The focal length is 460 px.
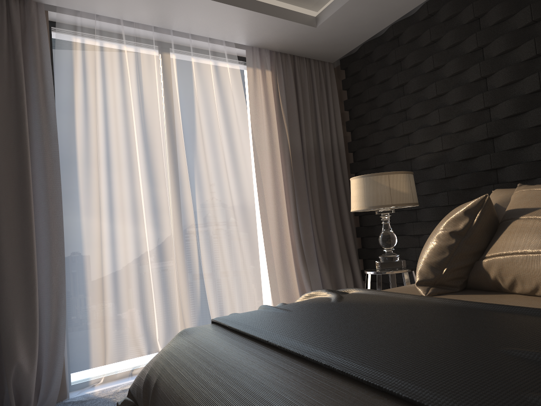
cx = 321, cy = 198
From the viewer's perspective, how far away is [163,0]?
3.06 meters

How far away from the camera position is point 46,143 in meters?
2.86

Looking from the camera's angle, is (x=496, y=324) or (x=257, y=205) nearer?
(x=496, y=324)

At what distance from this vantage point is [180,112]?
3.49 m

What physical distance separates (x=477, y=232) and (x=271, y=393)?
110 centimetres

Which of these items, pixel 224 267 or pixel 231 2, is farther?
pixel 224 267

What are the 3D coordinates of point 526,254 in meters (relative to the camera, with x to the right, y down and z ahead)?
(0.70, 0.19, 1.57)

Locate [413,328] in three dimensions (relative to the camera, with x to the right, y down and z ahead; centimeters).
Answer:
(24, 35, 123)

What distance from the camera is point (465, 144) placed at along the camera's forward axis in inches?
124

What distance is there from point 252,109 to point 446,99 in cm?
158

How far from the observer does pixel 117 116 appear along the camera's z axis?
3210 mm

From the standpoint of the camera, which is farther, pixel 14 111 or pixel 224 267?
pixel 224 267

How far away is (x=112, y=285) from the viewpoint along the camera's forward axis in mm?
3117

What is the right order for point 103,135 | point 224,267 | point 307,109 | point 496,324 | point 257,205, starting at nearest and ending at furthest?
point 496,324
point 103,135
point 224,267
point 257,205
point 307,109

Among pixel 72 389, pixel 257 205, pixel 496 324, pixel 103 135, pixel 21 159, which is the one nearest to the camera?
pixel 496 324

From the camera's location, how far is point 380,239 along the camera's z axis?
123 inches

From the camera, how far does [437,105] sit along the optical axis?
134 inches

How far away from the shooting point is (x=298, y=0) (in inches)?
142

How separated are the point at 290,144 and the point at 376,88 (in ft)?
2.91

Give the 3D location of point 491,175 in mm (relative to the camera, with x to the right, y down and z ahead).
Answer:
(1101, -147, 3019)

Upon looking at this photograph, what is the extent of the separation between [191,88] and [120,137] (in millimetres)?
674

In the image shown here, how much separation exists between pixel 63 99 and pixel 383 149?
7.85 ft

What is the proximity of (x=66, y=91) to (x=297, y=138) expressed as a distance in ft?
5.95
